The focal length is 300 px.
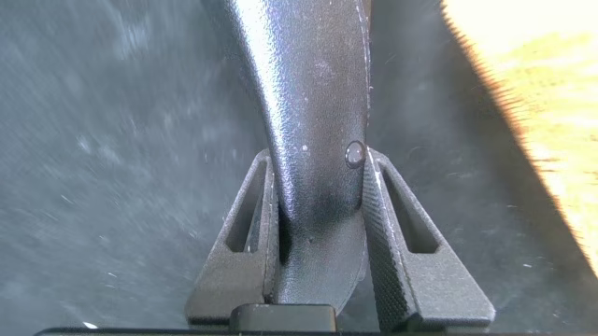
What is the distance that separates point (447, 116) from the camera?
0.169m

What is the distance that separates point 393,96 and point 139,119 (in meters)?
0.131

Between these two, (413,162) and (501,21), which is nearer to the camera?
(501,21)

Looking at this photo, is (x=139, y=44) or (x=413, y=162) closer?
(x=139, y=44)

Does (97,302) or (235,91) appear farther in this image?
(97,302)

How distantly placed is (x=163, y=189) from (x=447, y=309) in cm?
14.1

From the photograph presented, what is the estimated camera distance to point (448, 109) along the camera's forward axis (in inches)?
6.61

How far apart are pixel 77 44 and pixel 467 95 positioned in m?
0.198

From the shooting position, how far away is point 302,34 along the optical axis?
0.266 ft

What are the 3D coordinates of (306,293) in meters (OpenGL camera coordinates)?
(0.003, -0.047, -0.117)

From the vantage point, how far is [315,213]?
0.105 m

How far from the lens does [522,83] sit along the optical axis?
14.9 centimetres

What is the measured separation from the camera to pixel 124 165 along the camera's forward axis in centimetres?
15.5

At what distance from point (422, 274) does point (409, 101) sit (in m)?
0.113

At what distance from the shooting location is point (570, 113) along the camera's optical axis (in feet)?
0.448

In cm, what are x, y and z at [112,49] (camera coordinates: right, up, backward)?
(-8.6, 5.7, -14.0)

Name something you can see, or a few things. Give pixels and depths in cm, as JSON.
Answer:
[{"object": "black pouch", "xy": [313, 139], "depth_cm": 9.4}]

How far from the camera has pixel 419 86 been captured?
16.2 cm
